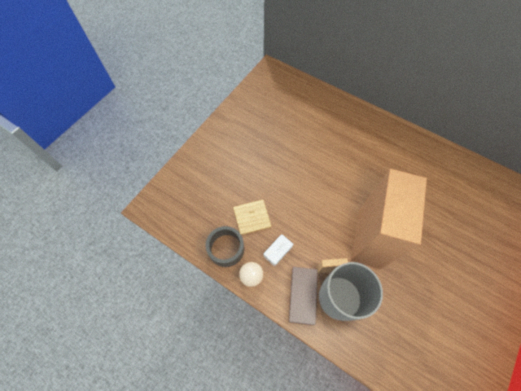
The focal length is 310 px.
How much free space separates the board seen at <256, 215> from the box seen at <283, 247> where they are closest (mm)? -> 38 mm
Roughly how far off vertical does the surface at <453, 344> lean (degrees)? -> 90 degrees
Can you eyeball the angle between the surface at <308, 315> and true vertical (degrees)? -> 90 degrees
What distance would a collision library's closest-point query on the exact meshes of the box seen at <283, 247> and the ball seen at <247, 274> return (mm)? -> 29 mm
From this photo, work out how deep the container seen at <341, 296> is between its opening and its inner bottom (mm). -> 130 mm
